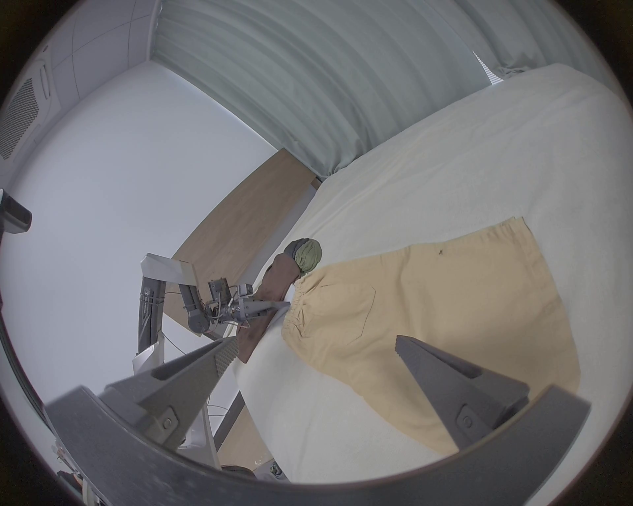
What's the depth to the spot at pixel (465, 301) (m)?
About 0.172 m.
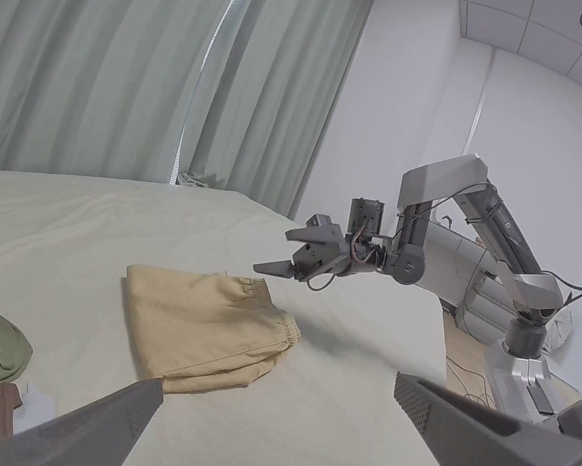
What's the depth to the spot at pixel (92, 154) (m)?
About 0.917 m.
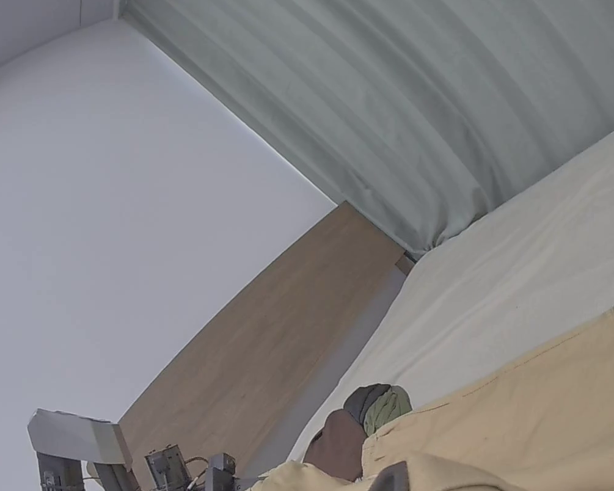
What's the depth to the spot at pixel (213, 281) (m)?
About 1.241 m.
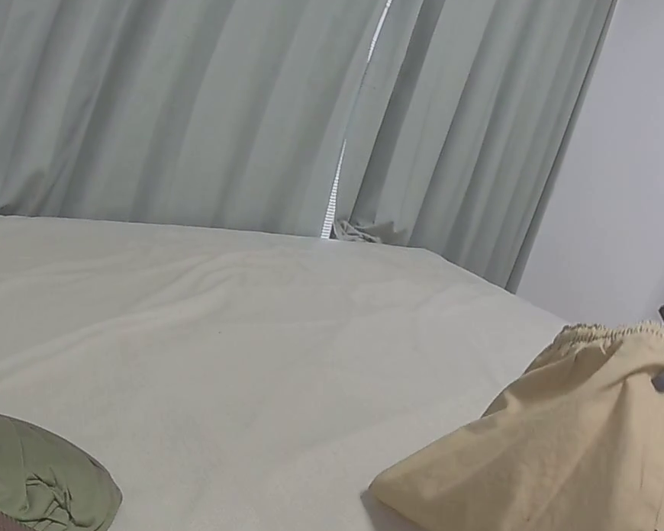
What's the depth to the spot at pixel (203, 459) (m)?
About 0.338 m.
